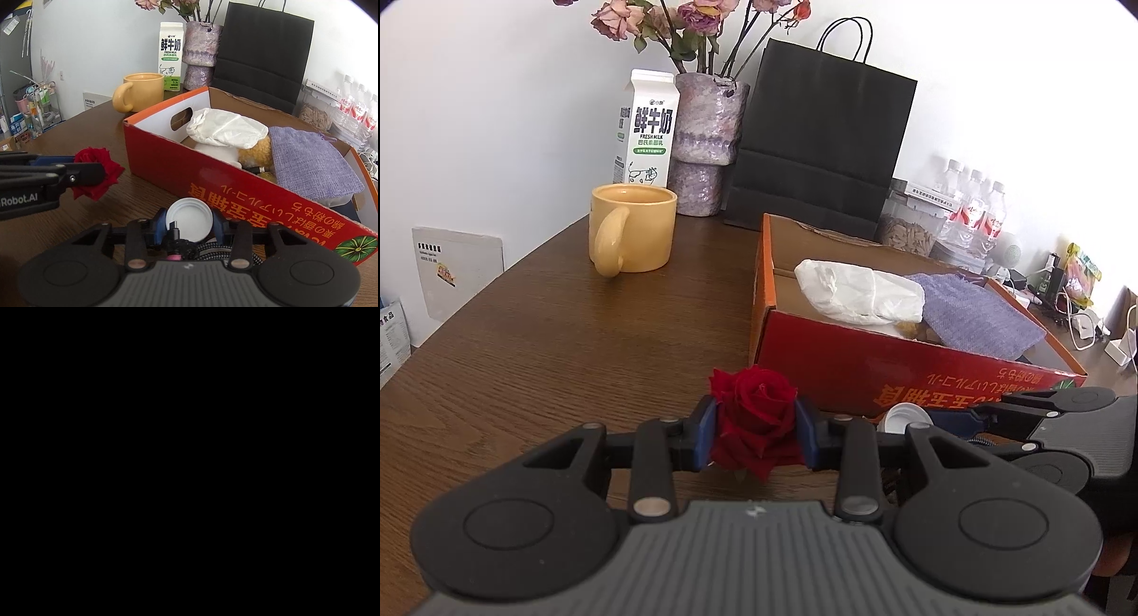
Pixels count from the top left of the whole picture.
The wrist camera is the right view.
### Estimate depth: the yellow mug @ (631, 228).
About 12.7 in from the camera.

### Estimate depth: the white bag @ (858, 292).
About 10.7 in from the camera.

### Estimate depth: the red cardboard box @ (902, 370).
About 8.4 in from the camera.

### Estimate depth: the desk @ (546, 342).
About 9.2 in from the camera.

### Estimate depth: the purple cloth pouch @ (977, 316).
About 10.9 in from the camera.

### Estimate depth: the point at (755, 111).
About 19.0 in from the camera.

